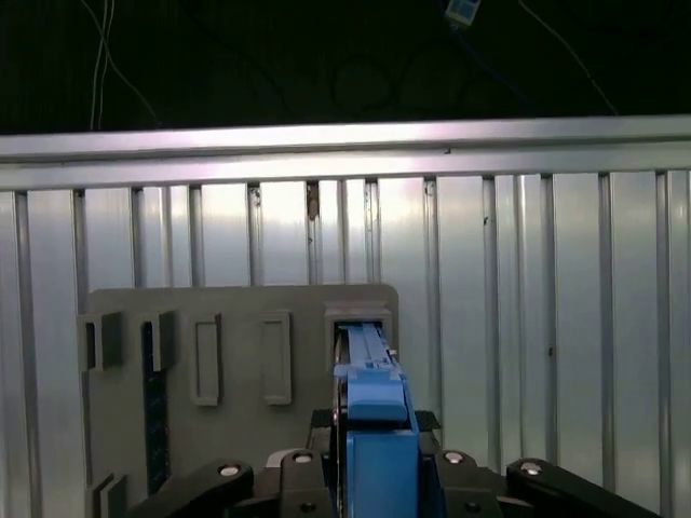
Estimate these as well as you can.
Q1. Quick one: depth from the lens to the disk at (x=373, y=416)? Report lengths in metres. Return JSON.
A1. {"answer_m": 0.131}

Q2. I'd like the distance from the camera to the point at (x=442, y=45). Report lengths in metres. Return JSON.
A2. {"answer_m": 1.127}

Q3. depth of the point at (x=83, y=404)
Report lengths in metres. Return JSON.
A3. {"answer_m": 0.293}

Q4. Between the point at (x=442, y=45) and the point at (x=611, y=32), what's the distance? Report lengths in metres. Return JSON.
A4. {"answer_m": 0.455}

